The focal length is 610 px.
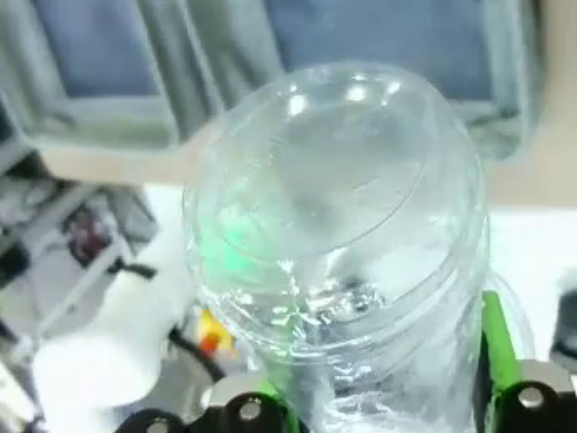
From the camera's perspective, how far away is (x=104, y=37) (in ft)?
2.292

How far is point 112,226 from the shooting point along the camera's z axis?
8.350 ft

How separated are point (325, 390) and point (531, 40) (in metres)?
0.415

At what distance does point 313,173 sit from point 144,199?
2.314 metres

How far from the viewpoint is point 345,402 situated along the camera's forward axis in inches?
4.23

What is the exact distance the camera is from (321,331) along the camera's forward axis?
3.64 inches

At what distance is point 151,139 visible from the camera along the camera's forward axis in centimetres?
68.4

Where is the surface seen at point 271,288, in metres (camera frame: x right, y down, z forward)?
(-0.003, 0.011, 0.094)

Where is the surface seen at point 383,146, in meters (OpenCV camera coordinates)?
(0.016, -0.012, 0.102)

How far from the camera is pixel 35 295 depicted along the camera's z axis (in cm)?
260.5

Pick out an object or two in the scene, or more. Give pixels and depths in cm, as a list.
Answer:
- cup [337, 229]: 9.6 cm

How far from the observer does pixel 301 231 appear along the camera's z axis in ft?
0.319

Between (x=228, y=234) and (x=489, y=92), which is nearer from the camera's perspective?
(x=228, y=234)

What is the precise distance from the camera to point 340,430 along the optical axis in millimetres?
117

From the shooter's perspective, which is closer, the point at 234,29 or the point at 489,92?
the point at 489,92

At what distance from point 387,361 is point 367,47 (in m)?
0.496

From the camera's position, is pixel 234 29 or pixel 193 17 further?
pixel 234 29

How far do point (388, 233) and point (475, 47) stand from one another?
1.516 ft
